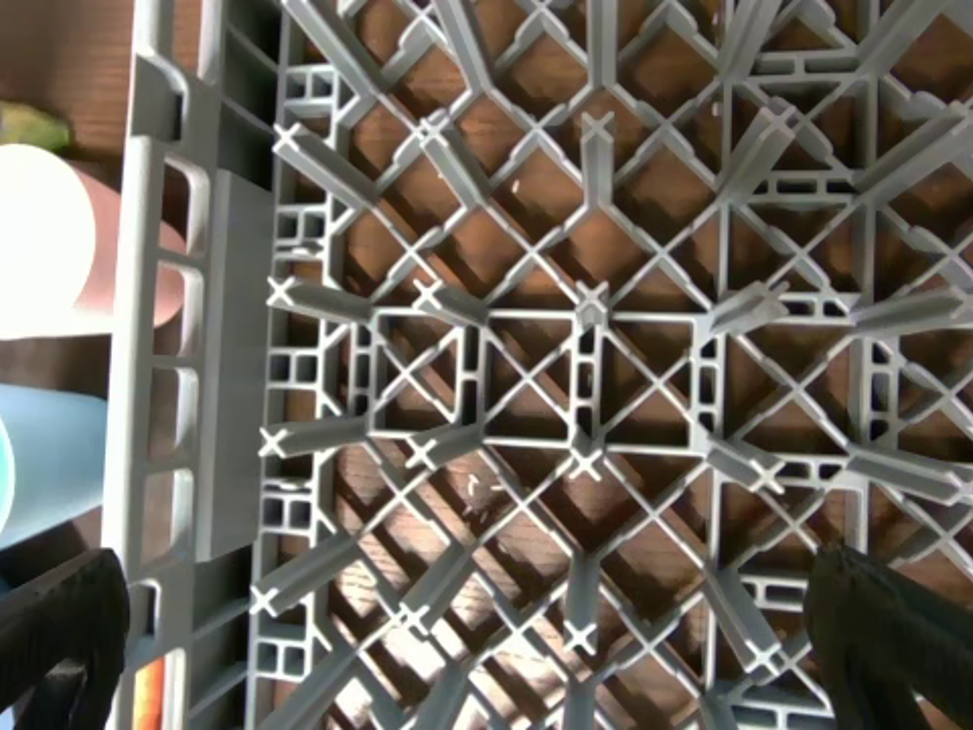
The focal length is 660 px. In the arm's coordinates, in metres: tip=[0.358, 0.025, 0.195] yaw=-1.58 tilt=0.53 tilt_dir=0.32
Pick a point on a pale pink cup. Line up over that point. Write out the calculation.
Pale pink cup: at (21, 234)
Going straight down, the gripper lands at: (556, 474)
Error right in the image ~ -0.204 m
Error up in the image ~ 0.095 m
Image right, in the arm's axes = (cos(yaw), sin(yaw)) = (cos(-1.58), sin(-1.58)) = (-0.009, -1.000)
Image up, in the arm's axes = (-sin(yaw), cos(yaw)) = (1.000, -0.009)
Move = error right * image right + error up * image up = -0.204 * (-0.009, -1.000) + 0.095 * (1.000, -0.009) = (0.097, 0.203) m
Target = tip + move = (0.358, 0.025) + (0.097, 0.203) = (0.455, 0.228) m
Length of the move = sqrt(0.097**2 + 0.203**2) = 0.225 m
Lined up to begin with (within 0.02 m)? 0.225 >= 0.02, so no
